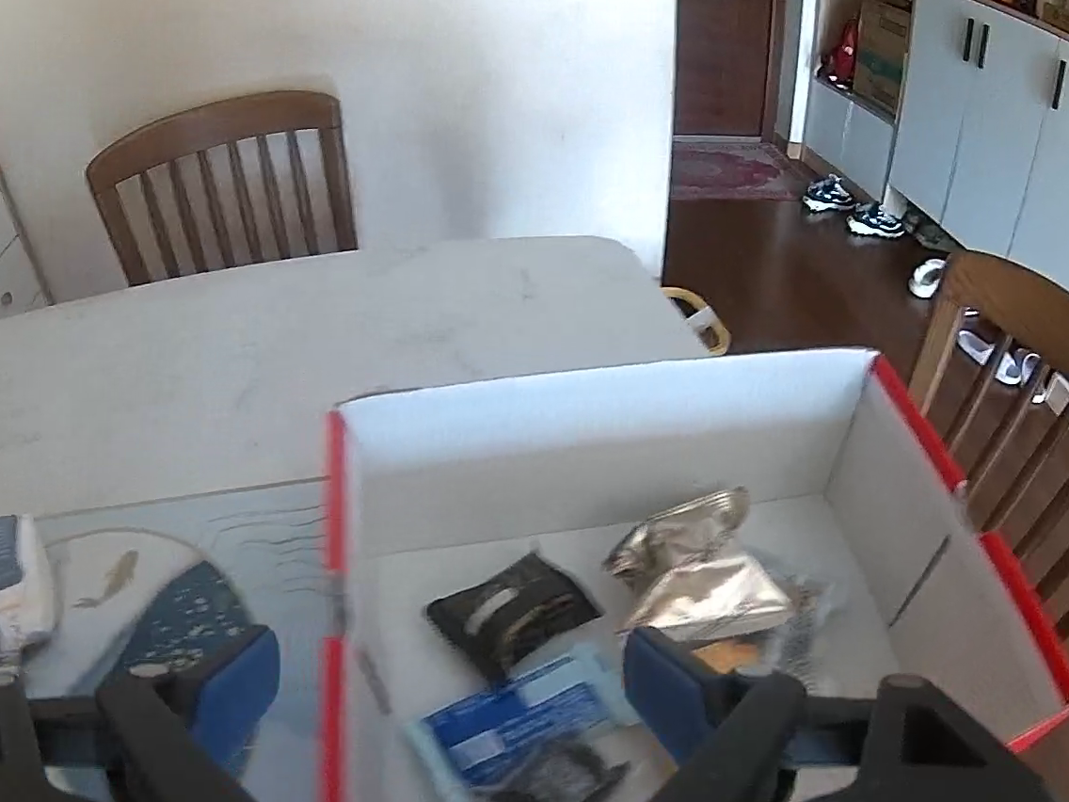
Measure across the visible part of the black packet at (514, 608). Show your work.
Real span: about 6.5 cm
Endpoints: (457, 650), (565, 573)
Span in pixels = sqrt((565 - 457)^2 + (650 - 573)^2) = 133 px
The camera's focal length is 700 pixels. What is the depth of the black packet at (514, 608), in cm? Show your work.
Distance from the camera = focal length * real span / span in pixels = 700 * 6.5 / 133 = 34.2 cm
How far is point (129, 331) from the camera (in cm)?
58.2
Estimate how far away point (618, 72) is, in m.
1.09
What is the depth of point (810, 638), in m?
0.30
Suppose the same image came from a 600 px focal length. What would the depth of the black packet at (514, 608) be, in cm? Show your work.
Distance from the camera = focal length * real span / span in pixels = 600 * 6.5 / 133 = 29.3 cm
